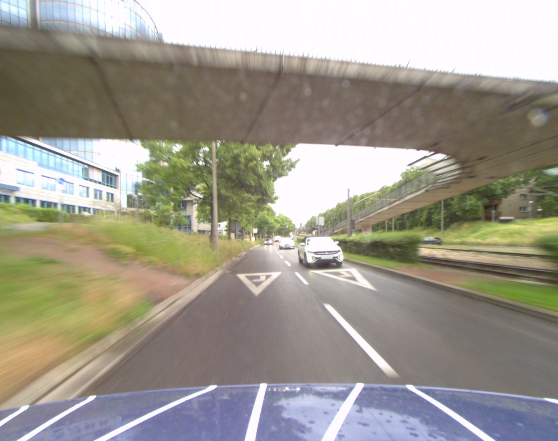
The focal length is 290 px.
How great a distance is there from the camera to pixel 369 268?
12692mm

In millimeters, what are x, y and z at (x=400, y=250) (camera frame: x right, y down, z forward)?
(5994, 1518, 14510)

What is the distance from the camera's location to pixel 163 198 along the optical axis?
15.9 metres

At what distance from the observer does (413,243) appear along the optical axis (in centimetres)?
1354

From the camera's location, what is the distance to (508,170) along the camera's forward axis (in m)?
17.6

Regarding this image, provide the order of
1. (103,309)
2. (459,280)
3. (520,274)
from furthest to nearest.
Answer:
(520,274) > (459,280) > (103,309)

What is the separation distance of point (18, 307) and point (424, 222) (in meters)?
80.0

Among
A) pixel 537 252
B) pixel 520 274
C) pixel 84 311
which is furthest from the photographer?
pixel 520 274

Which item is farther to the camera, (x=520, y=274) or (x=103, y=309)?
(x=520, y=274)

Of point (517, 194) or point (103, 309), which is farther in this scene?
point (517, 194)

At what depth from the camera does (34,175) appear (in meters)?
37.1

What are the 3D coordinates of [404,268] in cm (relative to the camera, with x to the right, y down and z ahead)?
(522, 206, 1222)

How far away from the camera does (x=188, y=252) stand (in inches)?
432

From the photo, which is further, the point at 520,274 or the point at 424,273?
the point at 520,274

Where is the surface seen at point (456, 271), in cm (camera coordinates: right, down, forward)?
(764, 226, 1269)

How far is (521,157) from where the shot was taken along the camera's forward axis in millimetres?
14908

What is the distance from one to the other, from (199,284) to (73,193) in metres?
46.8

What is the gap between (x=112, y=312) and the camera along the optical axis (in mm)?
4271

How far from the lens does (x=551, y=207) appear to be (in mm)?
51964

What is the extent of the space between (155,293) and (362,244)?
15830 mm

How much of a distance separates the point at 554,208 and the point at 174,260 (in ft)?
214

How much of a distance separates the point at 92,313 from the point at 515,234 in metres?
50.0

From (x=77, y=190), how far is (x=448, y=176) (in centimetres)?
5135
